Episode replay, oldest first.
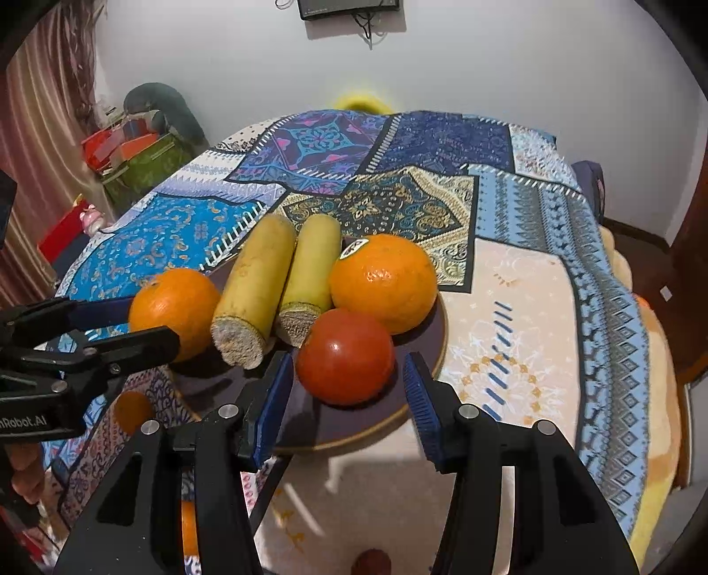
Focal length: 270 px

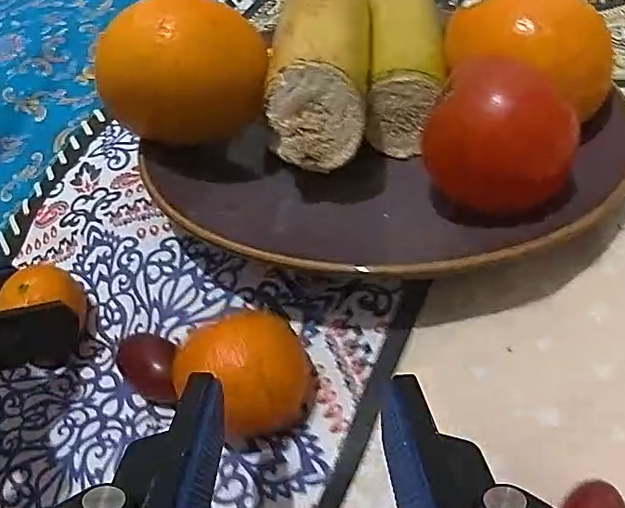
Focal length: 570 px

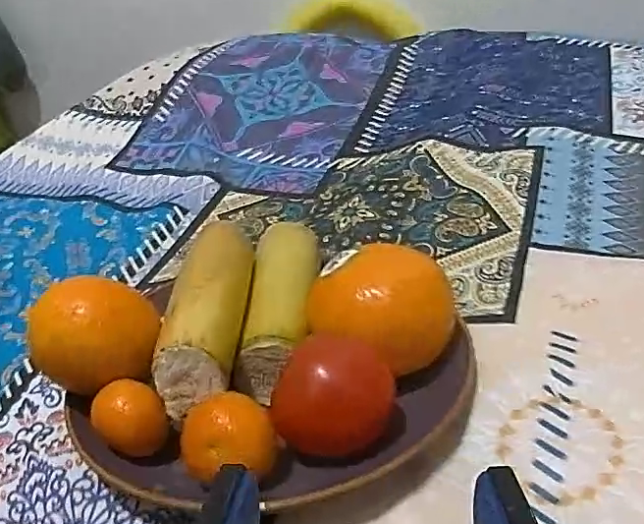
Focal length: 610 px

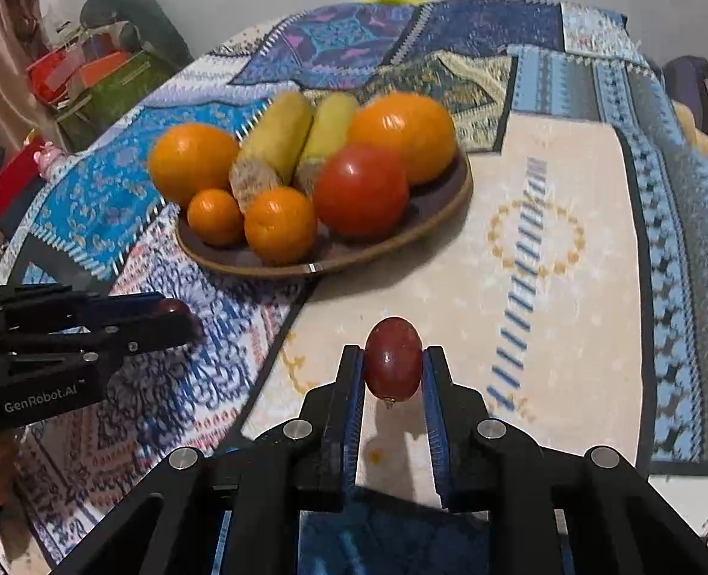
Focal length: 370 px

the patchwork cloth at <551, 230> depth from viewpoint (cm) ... 18
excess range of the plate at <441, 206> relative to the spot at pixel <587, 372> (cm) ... 5
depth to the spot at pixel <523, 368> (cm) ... 14
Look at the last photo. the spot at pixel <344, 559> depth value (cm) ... 11
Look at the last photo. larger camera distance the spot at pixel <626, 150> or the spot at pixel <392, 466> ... spot at pixel <626, 150>
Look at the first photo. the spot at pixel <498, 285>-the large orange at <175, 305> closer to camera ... large orange at <175, 305>
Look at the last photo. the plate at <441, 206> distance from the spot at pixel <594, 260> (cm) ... 8
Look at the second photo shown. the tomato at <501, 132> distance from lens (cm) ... 15
